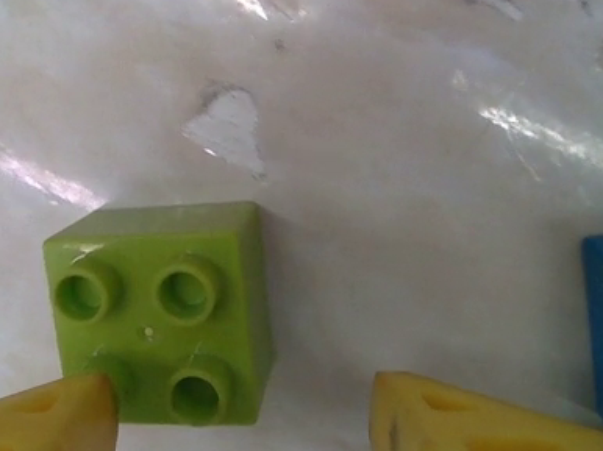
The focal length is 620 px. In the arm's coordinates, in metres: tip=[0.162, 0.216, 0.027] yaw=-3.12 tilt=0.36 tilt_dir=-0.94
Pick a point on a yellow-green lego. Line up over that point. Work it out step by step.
Yellow-green lego: at (156, 312)
Where the gripper would land: (243, 398)
Error right in the image ≈ -0.014 m
Error up in the image ≈ 0.012 m
Image right, in the arm's axes = (cos(yaw), sin(yaw)) = (cos(-3.12), sin(-3.12)) = (-1.000, -0.022)
Image up, in the arm's axes = (-sin(yaw), cos(yaw)) = (0.022, -1.000)
Move = error right × image right + error up × image up = -0.014 × (-1.000, -0.022) + 0.012 × (0.022, -1.000) = (0.014, -0.012) m
Goal = tip + move = (0.162, 0.216) + (0.014, -0.012) = (0.176, 0.204) m
Distance to move = √(0.014² + (-0.012)²) = 0.018 m
Lined up to begin with (within 0.02 m)? 0.018 < 0.02, so yes
